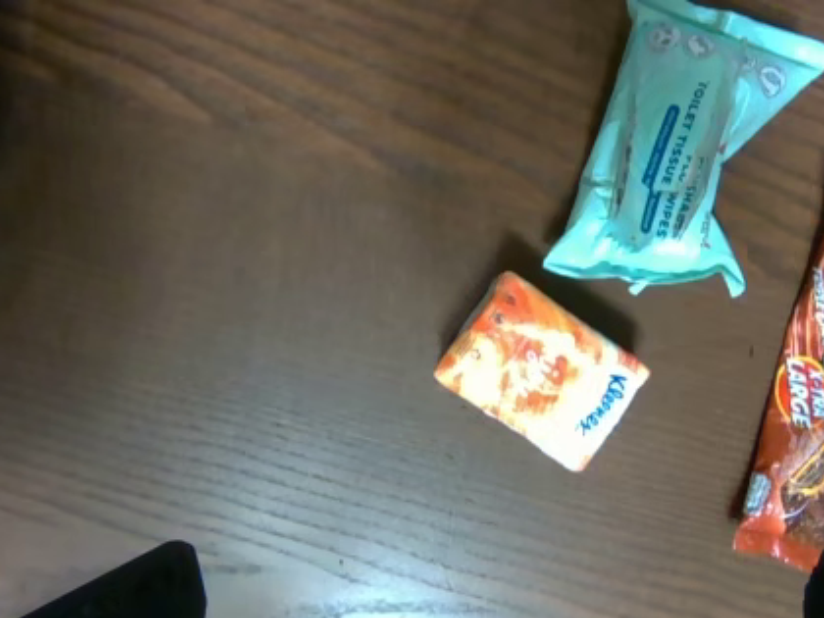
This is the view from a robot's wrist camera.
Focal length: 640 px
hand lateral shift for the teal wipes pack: Right by 0.08 m
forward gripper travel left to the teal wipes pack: 0.20 m
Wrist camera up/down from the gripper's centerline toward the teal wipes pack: Up
